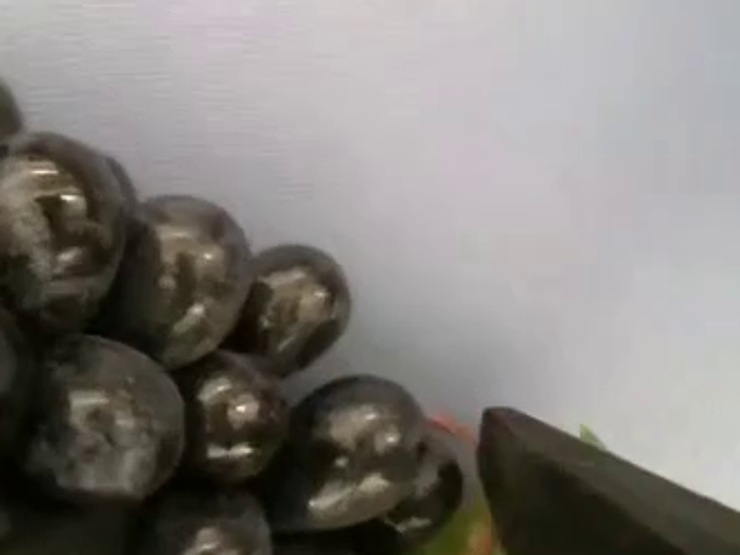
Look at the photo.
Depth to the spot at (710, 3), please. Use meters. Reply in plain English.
The spot at (710, 3) is at a depth of 0.103 m.
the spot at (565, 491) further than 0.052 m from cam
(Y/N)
Y
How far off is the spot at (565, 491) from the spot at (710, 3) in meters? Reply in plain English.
Taking depth into account, the spot at (710, 3) and the spot at (565, 491) are 0.066 m apart.
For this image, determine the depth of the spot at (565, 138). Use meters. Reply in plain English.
The spot at (565, 138) appears at a camera distance of 0.101 m.
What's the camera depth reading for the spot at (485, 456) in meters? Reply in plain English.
The camera sees the spot at (485, 456) at a depth of 0.105 m.
